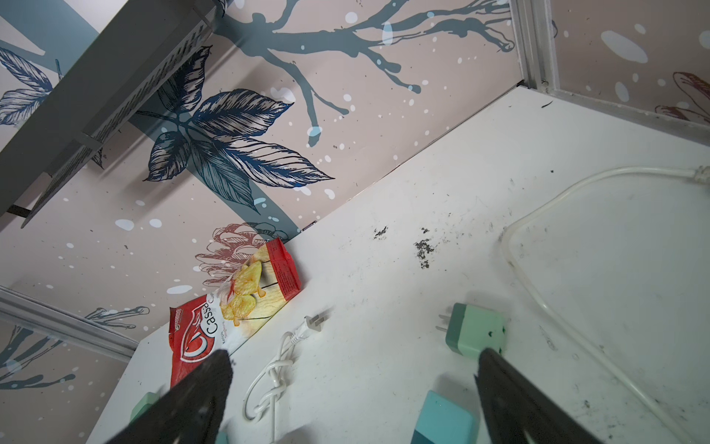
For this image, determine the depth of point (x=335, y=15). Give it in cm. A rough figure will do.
40 cm

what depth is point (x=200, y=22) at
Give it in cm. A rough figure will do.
28 cm

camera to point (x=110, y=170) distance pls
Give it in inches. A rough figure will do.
19 in

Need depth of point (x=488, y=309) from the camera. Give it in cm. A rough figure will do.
24 cm

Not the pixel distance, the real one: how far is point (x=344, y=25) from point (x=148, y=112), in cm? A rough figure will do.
37 cm

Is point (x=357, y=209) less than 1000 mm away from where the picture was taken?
yes

